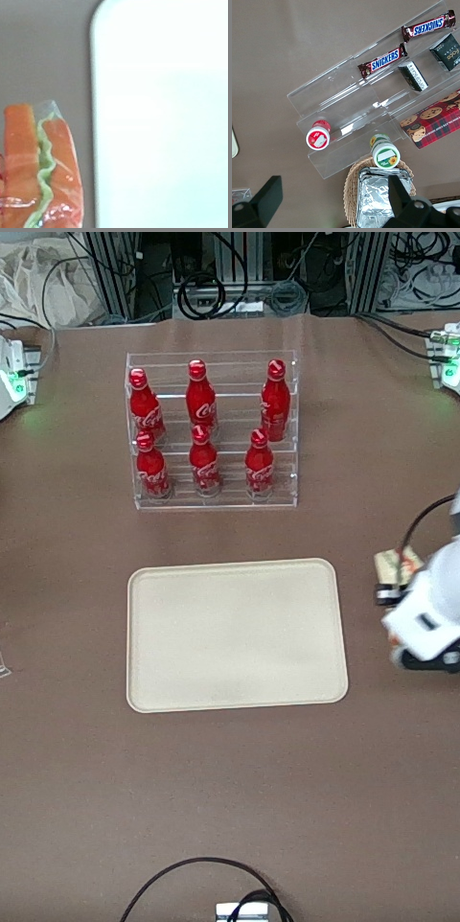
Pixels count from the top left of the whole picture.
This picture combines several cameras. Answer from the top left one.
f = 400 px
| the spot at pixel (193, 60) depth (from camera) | 363 mm. |
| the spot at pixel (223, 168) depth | 402 mm. |
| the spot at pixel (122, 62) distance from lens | 352 mm. |
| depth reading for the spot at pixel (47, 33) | 335 mm. |
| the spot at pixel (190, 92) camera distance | 372 mm. |
